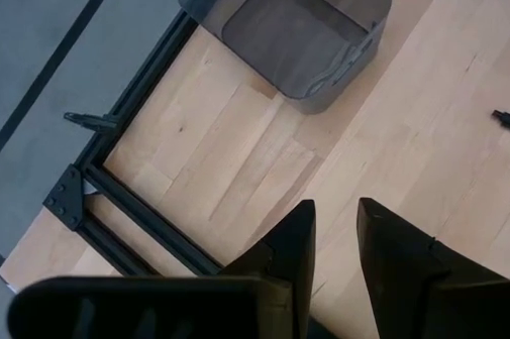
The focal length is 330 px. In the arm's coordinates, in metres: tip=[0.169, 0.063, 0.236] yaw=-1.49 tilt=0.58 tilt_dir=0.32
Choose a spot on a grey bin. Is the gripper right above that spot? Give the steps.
Grey bin: pixel (298, 22)
Going straight down, the gripper lands at: (349, 226)
Gap right in the picture ≈ -0.054 m
Gap up in the picture ≈ 0.243 m
Picture right, in the arm's axes = (cos(yaw), sin(yaw)) = (cos(-1.49), sin(-1.49)) = (0.081, -0.997)
Picture up, in the arm's axes = (-sin(yaw), cos(yaw)) = (0.997, 0.081)
Move = gap right × picture right + gap up × picture up = -0.054 × (0.081, -0.997) + 0.243 × (0.997, 0.081) = (0.238, 0.074) m
Target = tip + move = (0.169, 0.063) + (0.238, 0.074) = (0.407, 0.137) m
Length of the move = √(0.238² + 0.074²) = 0.249 m
Lined up (within 0.02 m)? 0.249 ≥ 0.02, so no
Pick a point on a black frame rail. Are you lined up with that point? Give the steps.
Black frame rail: pixel (85, 172)
Going straight down, the gripper lands at: (349, 226)
Gap right in the picture ≈ -0.319 m
Gap up in the picture ≈ 0.066 m
Picture right, in the arm's axes = (cos(yaw), sin(yaw)) = (cos(-1.49), sin(-1.49)) = (0.081, -0.997)
Picture up, in the arm's axes = (-sin(yaw), cos(yaw)) = (0.997, 0.081)
Move = gap right × picture right + gap up × picture up = -0.319 × (0.081, -0.997) + 0.066 × (0.997, 0.081) = (0.040, 0.323) m
Target = tip + move = (0.169, 0.063) + (0.040, 0.323) = (0.209, 0.386) m
Length of the move = √(0.040² + 0.323²) = 0.325 m
Lined up (within 0.02 m)? 0.325 ≥ 0.02, so no
